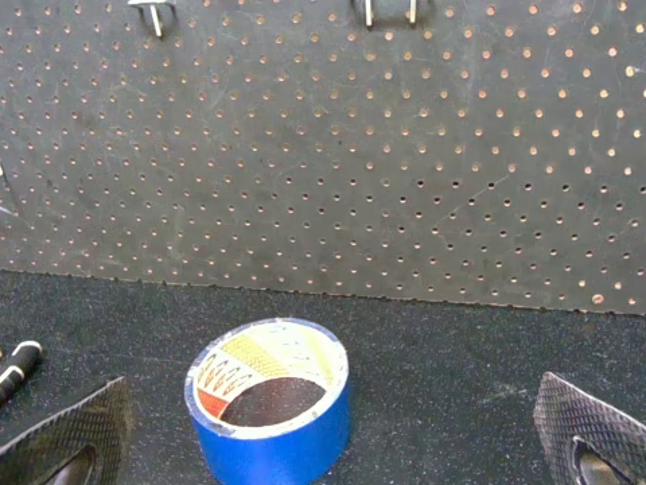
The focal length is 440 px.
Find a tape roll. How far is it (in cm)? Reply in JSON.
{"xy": [265, 384], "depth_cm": 30.3}
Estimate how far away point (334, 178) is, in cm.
34.3
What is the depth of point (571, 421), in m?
0.085
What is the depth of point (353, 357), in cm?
32.3
